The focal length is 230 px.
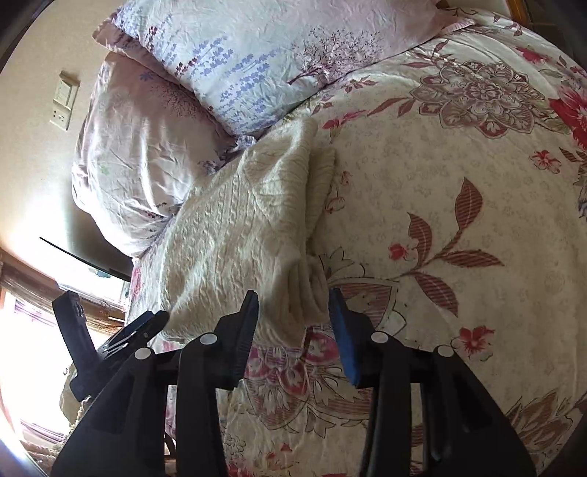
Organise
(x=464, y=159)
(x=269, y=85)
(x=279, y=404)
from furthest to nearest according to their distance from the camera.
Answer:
(x=269, y=85), (x=279, y=404), (x=464, y=159)

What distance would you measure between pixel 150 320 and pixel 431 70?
1.371ft

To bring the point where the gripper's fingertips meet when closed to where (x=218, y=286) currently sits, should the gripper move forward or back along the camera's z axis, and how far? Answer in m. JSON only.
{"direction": "forward", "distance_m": 0.040}

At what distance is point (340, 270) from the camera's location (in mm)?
167

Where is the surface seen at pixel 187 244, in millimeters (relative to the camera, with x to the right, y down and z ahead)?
(-118, 7, 235)

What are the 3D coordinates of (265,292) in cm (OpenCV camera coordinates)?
(-1.7, 3.3, 13.5)

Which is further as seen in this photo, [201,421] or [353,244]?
[353,244]

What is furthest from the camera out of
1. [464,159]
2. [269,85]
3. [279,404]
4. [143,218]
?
[143,218]

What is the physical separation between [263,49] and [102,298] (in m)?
2.390

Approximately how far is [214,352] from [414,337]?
115mm

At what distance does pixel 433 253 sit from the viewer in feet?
0.415

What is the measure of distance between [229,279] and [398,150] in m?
0.174

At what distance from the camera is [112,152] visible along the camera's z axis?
28.6 cm

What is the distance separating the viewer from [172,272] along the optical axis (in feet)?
0.764

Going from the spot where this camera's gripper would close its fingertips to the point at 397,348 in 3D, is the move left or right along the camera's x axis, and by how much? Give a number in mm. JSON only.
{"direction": "right", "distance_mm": 37}

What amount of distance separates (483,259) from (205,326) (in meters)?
0.210

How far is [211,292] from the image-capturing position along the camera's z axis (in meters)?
0.173

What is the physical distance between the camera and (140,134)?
0.913 ft

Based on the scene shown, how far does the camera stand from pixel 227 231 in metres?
0.193

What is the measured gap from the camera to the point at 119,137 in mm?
269

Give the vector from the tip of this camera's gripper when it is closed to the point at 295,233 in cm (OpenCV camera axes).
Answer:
(0.1, -3.9, 1.9)

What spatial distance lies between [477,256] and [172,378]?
17.1cm

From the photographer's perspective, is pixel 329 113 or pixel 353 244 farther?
pixel 329 113

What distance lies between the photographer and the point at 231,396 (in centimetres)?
18.5

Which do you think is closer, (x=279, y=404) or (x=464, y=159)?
(x=464, y=159)

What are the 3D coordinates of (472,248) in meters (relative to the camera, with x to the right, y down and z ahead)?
(0.114, 0.006, 0.109)

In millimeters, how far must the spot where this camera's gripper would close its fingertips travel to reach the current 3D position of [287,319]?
15
